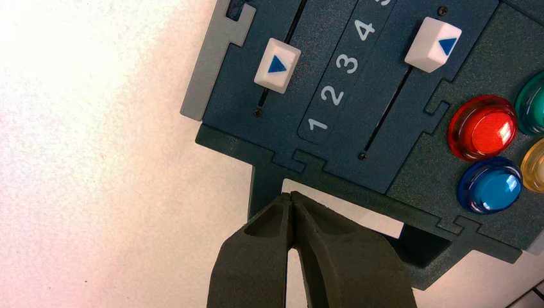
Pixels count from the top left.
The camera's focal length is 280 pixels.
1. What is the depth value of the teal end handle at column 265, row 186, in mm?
about 138 mm
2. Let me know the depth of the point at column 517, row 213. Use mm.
about 149 mm
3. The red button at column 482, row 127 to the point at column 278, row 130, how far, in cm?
about 9.3 cm
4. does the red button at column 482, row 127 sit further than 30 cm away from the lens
no
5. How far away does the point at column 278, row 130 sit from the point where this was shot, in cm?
about 13.1 cm
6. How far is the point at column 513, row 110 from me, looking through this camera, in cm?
about 12.7 cm
